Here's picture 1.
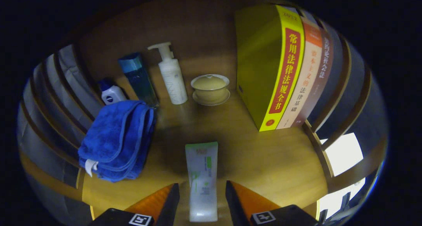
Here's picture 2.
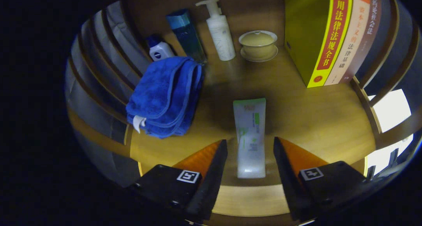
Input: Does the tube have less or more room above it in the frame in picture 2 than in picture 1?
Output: less
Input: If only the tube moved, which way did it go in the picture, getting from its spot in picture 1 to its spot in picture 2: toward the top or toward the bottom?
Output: toward the top
